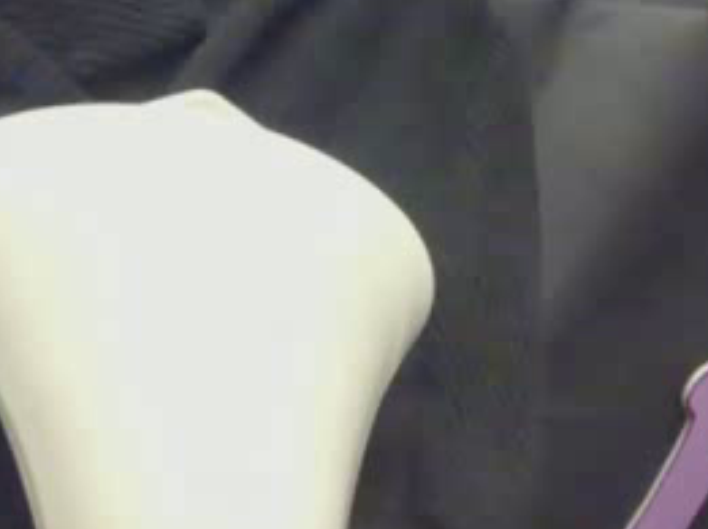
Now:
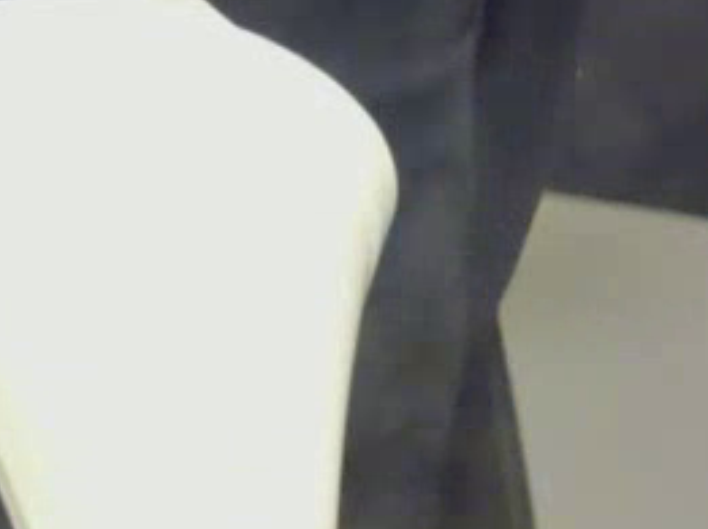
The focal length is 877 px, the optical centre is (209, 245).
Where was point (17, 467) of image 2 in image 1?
moved
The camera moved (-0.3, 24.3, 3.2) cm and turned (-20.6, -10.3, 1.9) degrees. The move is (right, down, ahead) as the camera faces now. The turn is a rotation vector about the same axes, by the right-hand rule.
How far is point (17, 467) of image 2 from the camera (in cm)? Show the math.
Same point in image 1: it moved, so can't triangulate
Depth ≈ 12.4 cm
